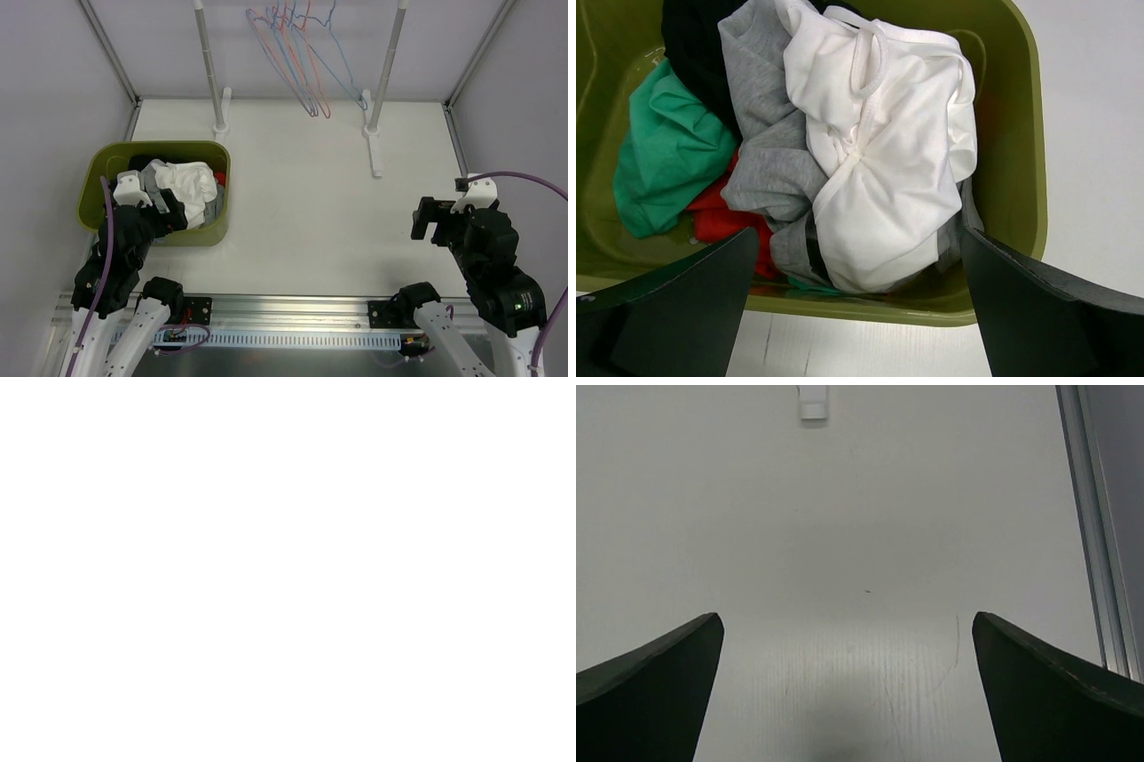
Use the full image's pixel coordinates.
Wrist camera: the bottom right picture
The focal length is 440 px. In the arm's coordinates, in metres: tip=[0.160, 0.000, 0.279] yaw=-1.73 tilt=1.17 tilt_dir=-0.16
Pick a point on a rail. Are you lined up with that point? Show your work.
Rail: at (1090, 522)
Spot straight below the gripper: (844, 673)
Gap right in the picture ≈ 0.260 m
Gap up in the picture ≈ 0.156 m
Picture right, in the arm's axes = (cos(yaw), sin(yaw)) = (cos(-1.73), sin(-1.73)) = (-0.159, -0.987)
Picture up, in the arm's axes = (-sin(yaw), cos(yaw)) = (0.987, -0.159)
Move = gap right × picture right + gap up × picture up = 0.260 × (-0.159, -0.987) + 0.156 × (0.987, -0.159) = (0.113, -0.281) m
Target = tip + move = (0.160, 0.000) + (0.113, -0.281) = (0.273, -0.281) m
Length of the move = √(0.113² + (-0.281)²) = 0.303 m
Lined up (within 0.02 m)? 0.303 ≥ 0.02, so no
